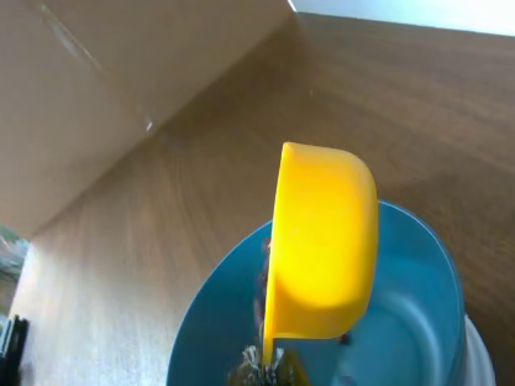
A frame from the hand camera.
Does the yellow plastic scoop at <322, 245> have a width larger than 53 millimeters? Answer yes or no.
No.

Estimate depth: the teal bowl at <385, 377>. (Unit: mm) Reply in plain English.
225 millimeters.

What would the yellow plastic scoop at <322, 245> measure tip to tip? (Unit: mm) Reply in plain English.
53 millimeters or so.

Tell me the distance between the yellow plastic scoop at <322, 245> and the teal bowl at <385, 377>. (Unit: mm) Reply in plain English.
Around 160 millimeters, point to point.

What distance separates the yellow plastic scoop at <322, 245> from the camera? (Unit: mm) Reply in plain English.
Its depth is about 98 millimeters.

